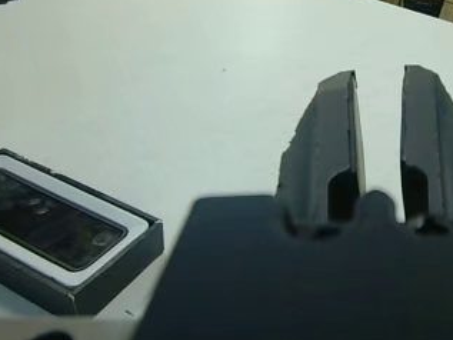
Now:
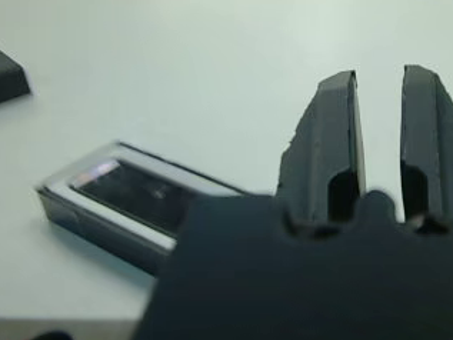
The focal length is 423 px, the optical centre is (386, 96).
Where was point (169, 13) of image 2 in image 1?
[80, 1]
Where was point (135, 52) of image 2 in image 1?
[35, 43]
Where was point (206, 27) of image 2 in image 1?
[121, 20]
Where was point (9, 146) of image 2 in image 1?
out of view
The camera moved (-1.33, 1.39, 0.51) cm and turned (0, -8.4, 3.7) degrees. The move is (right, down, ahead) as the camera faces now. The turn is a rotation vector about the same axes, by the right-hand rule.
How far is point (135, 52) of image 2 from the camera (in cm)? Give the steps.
In image 1: (35, 43)
Lens distortion: small
Corrected for the turn = (35, 43) rotated by (0, 8.4, -3.7) degrees = (127, 67)
Parallax in y = 67 - 52 = 15 px
Pixels from centre = 67 - 96 = -29 px
Depth = (focal length · move down - pixels from centre · move ahead) / parallax = (423 · 1.39 - (-29) · 0.51) / 15 = (587.97 - (-14.79)) / 15 = 602.76 / 15 = 40.2 cm
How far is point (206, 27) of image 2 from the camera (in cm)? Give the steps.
In image 1: (121, 20)
Lens distortion: small
Corrected for the turn = (121, 20) rotated by (0, 8.4, -3.7) degrees = (197, 40)
Parallax in y = 40 - 27 = 13 px
Pixels from centre = 40 - 96 = -56 px
Depth = (focal length · move down - pixels from centre · move ahead) / parallax = (423 · 1.39 - (-56) · 0.51) / 13 = (587.97 - (-28.56)) / 13 = 616.53 / 13 = 47.4 cm
